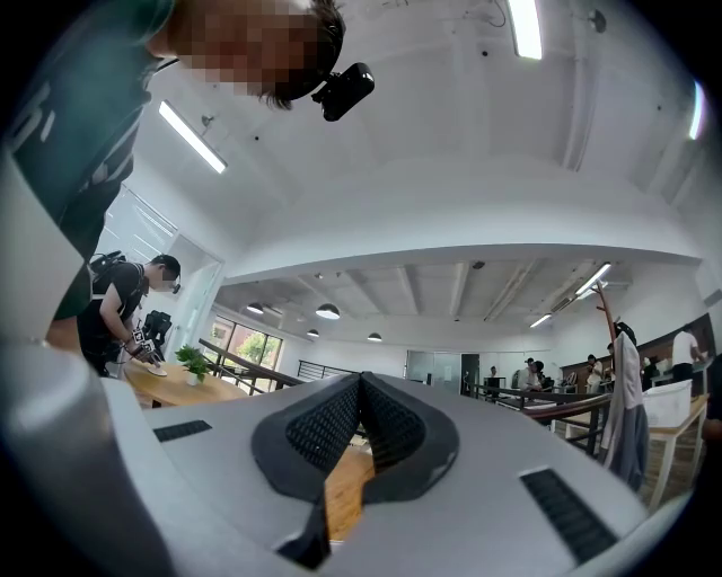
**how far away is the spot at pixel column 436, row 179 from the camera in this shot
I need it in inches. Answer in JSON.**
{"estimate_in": 65.8}

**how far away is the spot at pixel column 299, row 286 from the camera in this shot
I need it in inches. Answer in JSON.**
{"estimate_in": 222.2}

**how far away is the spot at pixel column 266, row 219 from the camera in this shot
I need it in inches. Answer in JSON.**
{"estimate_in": 119.0}

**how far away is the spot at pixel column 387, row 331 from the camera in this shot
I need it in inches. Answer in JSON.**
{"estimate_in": 261.5}

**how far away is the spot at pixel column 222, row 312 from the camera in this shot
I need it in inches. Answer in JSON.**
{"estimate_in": 197.0}

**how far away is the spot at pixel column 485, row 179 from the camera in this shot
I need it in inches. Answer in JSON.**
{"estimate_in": 55.7}

